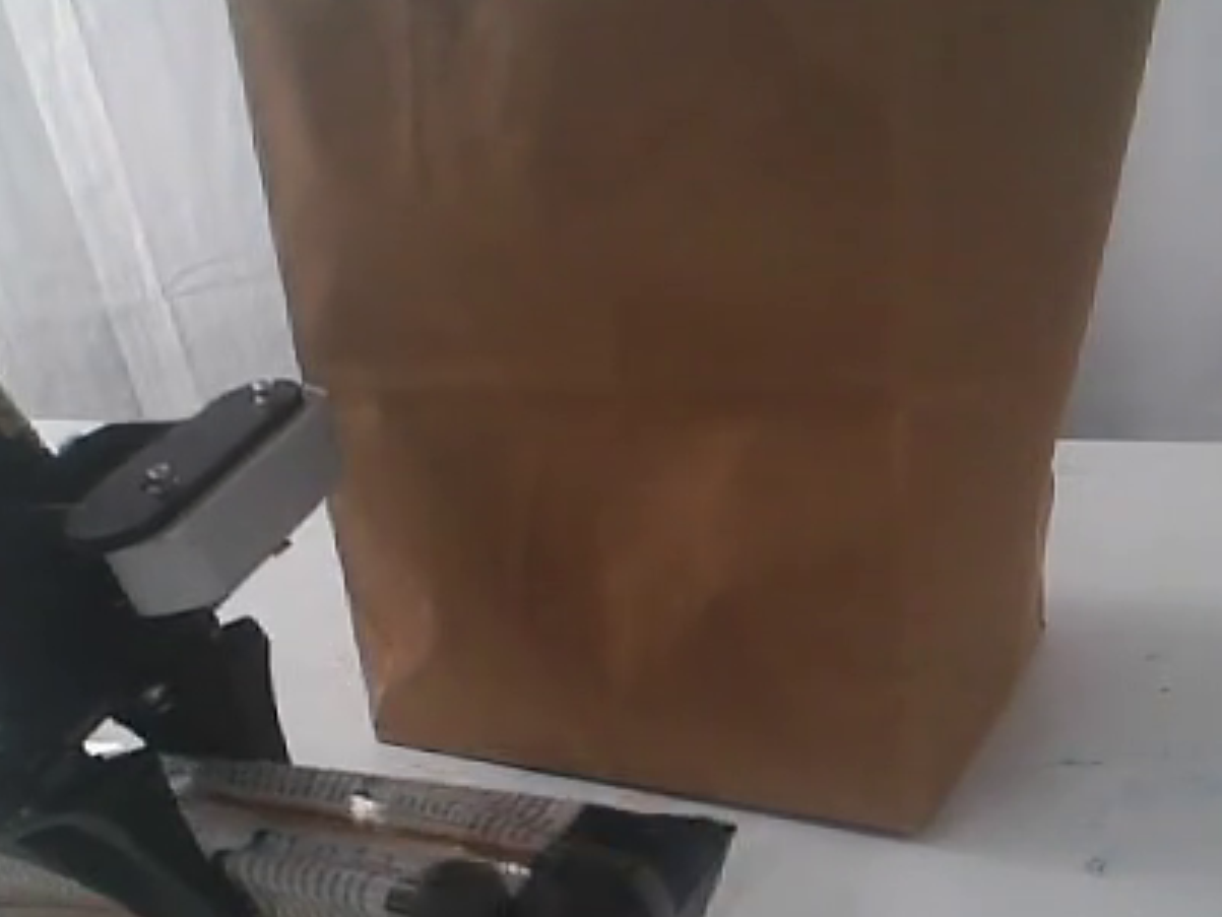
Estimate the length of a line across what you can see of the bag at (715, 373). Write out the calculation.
True span ~ 24.6 cm
Edges: (306, 373), (1074, 373)
Apparent span = 1074 - 306 = 768 px
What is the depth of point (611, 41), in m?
0.41
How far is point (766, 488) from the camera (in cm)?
44.0
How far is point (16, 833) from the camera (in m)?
0.40
